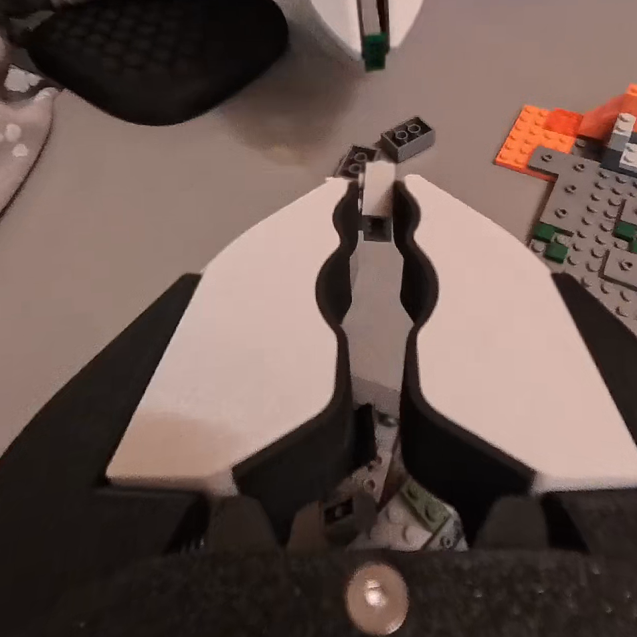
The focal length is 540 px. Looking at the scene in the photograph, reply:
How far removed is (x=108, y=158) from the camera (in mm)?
303

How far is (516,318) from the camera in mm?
84

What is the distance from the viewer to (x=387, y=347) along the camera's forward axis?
22.3 centimetres

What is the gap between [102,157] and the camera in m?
0.304

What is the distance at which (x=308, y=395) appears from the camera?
77mm

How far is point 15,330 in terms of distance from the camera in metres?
0.256

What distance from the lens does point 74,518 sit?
6.8 centimetres

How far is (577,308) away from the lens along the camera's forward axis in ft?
0.278

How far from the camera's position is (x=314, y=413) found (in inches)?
2.93
